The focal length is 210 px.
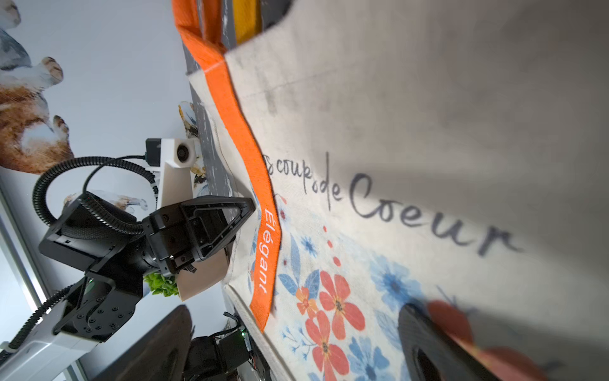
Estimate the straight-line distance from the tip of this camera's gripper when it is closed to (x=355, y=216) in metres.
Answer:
0.050

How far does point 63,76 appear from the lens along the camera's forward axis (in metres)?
0.463

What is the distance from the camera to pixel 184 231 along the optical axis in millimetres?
229

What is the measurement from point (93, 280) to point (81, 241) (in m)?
0.055

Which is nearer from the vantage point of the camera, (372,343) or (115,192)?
(372,343)

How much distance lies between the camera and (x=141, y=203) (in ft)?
1.939

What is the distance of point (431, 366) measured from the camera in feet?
0.265

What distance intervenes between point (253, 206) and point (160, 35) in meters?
0.581

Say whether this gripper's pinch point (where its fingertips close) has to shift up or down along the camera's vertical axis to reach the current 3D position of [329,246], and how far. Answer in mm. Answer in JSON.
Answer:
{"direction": "up", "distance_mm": 20}

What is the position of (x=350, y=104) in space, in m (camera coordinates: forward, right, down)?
(0.086, 0.022, -0.033)

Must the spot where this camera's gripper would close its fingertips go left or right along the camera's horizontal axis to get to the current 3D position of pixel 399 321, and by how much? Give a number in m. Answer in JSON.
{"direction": "right", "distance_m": 0.047}

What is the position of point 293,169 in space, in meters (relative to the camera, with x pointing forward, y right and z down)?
(0.137, -0.002, -0.014)

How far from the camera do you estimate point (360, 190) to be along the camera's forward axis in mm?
97

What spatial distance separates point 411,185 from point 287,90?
0.249 feet

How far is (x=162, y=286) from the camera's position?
0.479m

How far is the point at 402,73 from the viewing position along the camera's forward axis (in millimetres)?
67

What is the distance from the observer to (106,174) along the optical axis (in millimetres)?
536

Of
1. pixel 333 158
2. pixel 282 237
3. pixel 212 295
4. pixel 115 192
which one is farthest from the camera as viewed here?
pixel 212 295

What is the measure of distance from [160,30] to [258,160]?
596 millimetres

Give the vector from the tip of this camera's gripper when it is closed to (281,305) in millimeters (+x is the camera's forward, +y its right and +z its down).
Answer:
(113, -14, 52)

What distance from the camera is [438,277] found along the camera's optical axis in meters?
0.079

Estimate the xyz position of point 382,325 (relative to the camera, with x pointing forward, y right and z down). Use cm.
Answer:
(10.9, 4.4, 6.3)

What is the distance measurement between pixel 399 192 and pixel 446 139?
24 millimetres

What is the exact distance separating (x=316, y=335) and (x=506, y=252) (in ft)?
0.472

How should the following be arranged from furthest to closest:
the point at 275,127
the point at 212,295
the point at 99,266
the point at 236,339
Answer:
the point at 212,295, the point at 236,339, the point at 99,266, the point at 275,127

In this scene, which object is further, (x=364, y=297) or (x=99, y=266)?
(x=99, y=266)

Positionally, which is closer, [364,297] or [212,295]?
[364,297]
